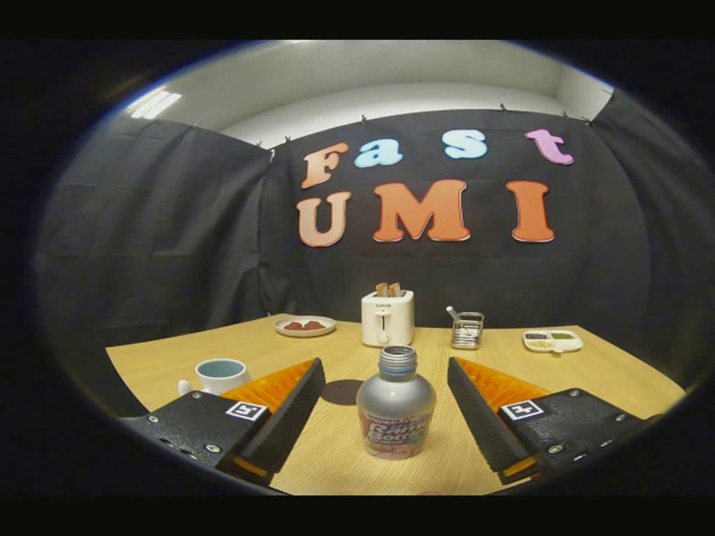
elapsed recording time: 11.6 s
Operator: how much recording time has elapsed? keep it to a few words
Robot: 11.6 seconds
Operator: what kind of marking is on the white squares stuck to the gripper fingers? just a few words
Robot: black square marker patterns
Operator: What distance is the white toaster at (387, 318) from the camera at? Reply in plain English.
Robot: From where the picture was taken, the white toaster at (387, 318) is about 59.3 cm away.
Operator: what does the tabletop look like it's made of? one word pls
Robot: wood
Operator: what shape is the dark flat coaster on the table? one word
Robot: round
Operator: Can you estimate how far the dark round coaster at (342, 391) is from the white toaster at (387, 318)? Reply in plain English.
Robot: In the real scene, the white toaster at (387, 318) and the dark round coaster at (342, 391) are separated by 26.8 cm, point to point.
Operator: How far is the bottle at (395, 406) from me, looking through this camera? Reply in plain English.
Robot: In camera coordinates, the bottle at (395, 406) has a depth of 17.0 cm.
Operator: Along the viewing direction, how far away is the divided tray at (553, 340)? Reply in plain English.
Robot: The divided tray at (553, 340) is at a depth of 46.0 cm.
